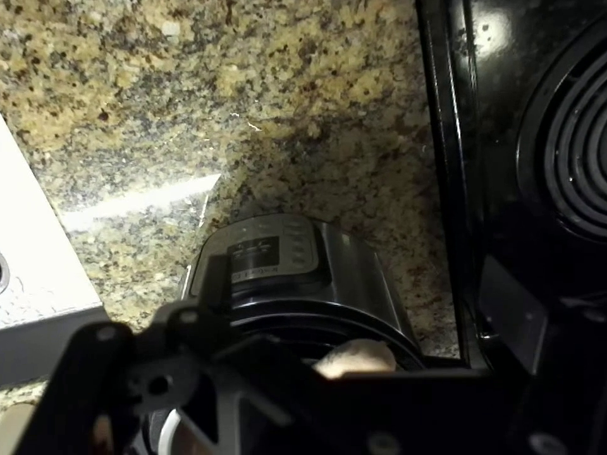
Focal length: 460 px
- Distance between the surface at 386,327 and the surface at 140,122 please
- 29.1 cm
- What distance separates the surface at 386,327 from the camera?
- 33.6 cm
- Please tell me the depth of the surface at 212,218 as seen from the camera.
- 48.3 cm
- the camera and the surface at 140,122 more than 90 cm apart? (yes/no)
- no
